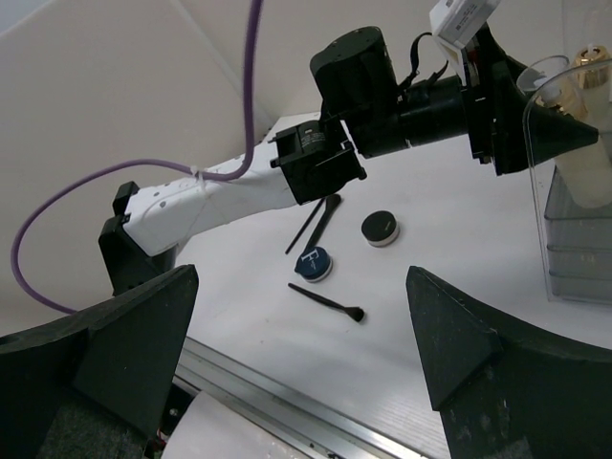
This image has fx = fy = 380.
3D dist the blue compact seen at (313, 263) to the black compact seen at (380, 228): 133 mm
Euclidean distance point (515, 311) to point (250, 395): 411 mm
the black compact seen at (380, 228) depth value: 648 mm
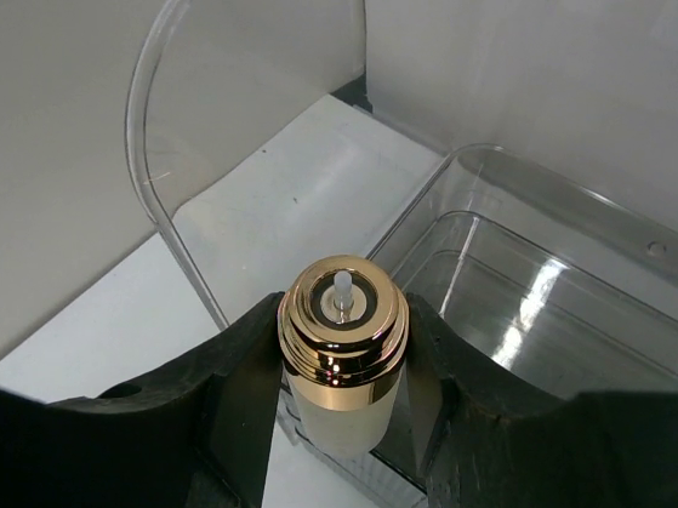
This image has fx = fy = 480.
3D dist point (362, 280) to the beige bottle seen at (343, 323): 13 mm
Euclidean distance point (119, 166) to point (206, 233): 96 mm
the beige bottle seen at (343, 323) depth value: 114 mm
